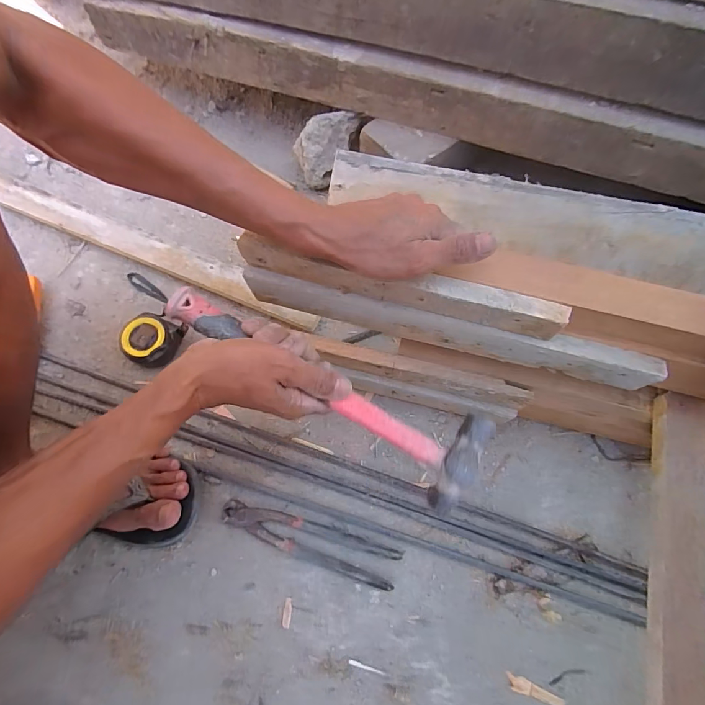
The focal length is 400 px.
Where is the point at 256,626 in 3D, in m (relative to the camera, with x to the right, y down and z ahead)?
(-0.112, 0.320, 0.466)

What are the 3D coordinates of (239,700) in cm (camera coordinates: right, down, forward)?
(-12.6, 38.8, 44.5)

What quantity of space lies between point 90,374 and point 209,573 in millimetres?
317

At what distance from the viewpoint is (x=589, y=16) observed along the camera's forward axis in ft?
1.451

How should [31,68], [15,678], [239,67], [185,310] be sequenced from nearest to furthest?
[31,68] < [185,310] < [15,678] < [239,67]

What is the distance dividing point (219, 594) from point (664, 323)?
1.779 ft

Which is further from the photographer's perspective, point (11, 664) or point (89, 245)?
point (89, 245)

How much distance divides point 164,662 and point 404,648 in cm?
27.3

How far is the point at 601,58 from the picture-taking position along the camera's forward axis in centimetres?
46.7

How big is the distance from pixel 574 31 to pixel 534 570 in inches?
24.78

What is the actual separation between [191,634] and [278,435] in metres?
0.243

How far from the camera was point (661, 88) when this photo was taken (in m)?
0.466

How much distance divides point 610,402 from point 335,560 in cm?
36.5

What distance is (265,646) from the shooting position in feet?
1.513

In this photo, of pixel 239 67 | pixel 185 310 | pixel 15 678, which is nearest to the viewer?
pixel 185 310

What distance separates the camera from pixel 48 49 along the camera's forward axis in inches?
9.70

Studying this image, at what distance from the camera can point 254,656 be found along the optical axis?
1.503 ft

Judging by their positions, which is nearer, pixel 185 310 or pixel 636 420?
pixel 185 310

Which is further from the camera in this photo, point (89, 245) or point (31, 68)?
point (89, 245)

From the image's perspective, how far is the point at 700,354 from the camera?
0.349 meters

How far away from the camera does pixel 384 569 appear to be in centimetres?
48.3

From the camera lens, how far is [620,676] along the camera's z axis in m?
0.444

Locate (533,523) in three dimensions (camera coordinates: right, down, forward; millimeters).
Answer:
(227, 215, 502)
